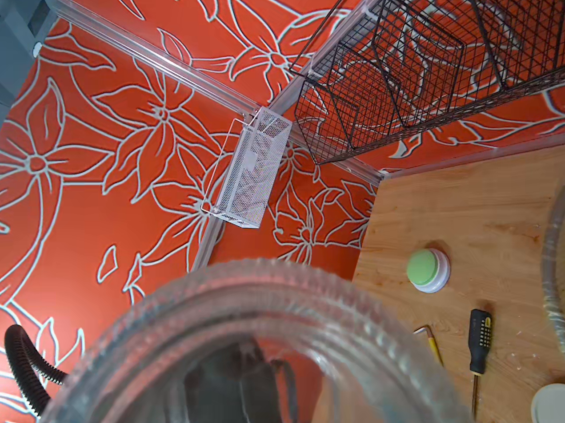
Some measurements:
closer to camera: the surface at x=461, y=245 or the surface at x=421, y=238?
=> the surface at x=461, y=245
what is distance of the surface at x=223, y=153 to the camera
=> about 80.7 cm
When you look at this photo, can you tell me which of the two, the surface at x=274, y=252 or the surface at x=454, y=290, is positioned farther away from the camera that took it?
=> the surface at x=274, y=252
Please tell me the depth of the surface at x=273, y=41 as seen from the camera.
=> about 56.4 cm
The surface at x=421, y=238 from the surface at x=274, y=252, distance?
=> about 37.3 cm
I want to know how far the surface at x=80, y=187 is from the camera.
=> about 66.9 cm
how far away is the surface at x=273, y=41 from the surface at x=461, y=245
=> about 52.2 cm
